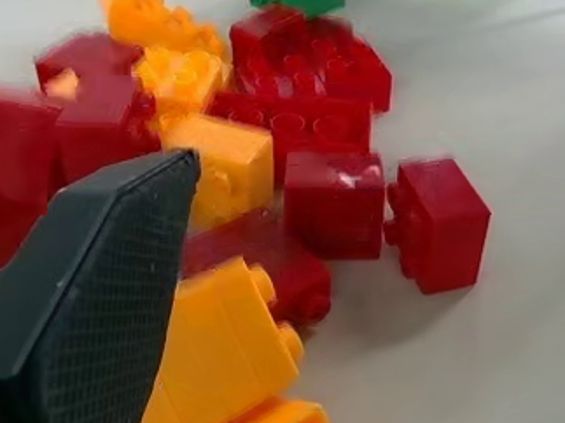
> From where this photo was taken, how far away is pixel column 340, row 4?
I'd say 32.5 cm.
> what depth is pixel column 158, row 175 at
9.0 cm from the camera.
> I'd like to know which is nearer the camera: pixel column 144, row 210 or pixel column 207, row 394.
Going with pixel column 144, row 210.
> How far does pixel column 53, row 298 lie from the point of view of this shot?
Approximately 6.6 cm.
> Camera-to-pixel column 546, row 20 range?
It's about 36.9 cm away.
> Say the depth of pixel column 466, row 224.
That's 19.4 cm.
> How far apart, point to point, are pixel column 546, row 20 and pixel column 340, row 4?
Best guess: 13.1 cm.
> What's the distance between pixel column 158, row 175 and pixel column 207, row 394?
The distance is about 7.6 cm.
